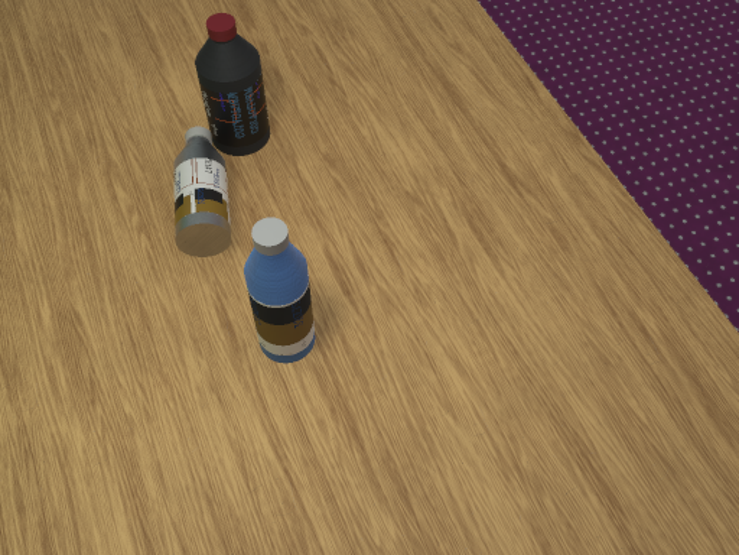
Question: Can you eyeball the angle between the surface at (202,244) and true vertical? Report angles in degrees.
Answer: 0

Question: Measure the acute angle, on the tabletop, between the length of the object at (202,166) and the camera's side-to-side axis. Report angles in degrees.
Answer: 81

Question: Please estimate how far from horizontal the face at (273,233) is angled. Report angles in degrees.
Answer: 0

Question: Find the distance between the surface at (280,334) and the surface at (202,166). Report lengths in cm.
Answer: 22.6

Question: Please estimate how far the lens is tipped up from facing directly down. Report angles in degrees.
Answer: 35

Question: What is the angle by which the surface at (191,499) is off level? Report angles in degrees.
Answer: 0

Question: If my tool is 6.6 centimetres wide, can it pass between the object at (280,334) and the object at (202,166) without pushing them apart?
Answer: yes

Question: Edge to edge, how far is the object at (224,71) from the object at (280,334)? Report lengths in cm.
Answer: 22.6

